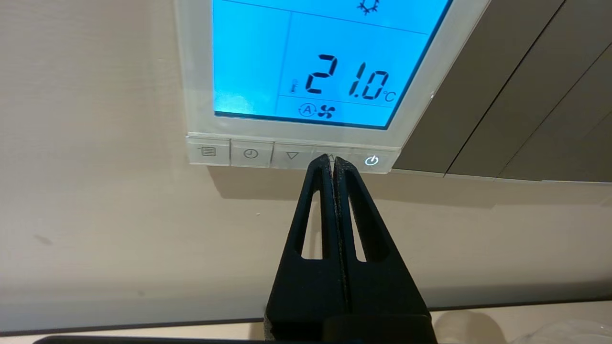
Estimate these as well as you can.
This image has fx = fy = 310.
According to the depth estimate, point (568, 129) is 135 mm from the camera.
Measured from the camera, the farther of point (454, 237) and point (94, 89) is point (454, 237).
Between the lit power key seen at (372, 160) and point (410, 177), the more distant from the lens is point (410, 177).
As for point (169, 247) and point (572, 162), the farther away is point (169, 247).
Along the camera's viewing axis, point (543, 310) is 308 mm out.
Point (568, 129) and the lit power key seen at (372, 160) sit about 88 mm from each other.
